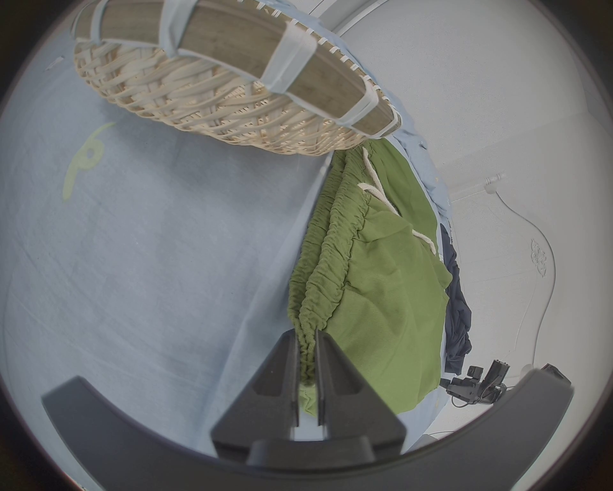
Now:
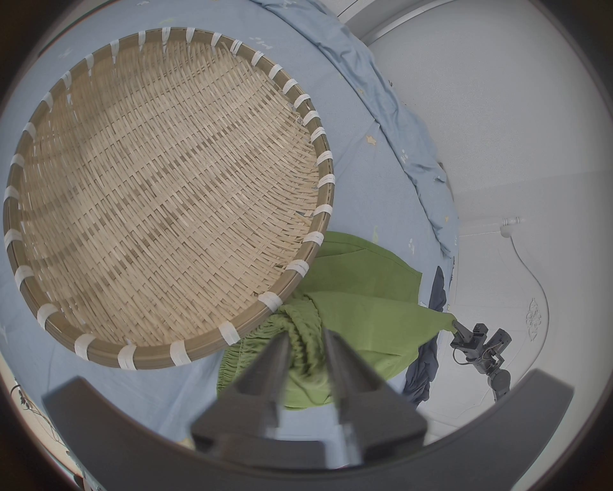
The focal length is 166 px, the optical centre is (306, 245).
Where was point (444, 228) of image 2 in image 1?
[436, 188]
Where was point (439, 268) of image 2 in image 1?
[441, 225]
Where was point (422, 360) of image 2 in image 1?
[455, 308]
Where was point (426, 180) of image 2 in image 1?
[412, 144]
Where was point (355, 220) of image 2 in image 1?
hidden
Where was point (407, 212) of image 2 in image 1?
hidden
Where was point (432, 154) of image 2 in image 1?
[411, 124]
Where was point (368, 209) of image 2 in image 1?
hidden
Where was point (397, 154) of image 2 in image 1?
hidden
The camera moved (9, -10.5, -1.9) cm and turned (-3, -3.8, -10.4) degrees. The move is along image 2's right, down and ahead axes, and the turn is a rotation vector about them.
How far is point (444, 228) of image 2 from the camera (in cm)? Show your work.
Match in image 1: (436, 188)
Lens distortion: too large to triangulate
Depth by eye ≈ 58.9 cm
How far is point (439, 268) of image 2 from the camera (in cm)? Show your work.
Match in image 1: (441, 225)
Lens distortion: too large to triangulate
Depth by eye ≈ 59.5 cm
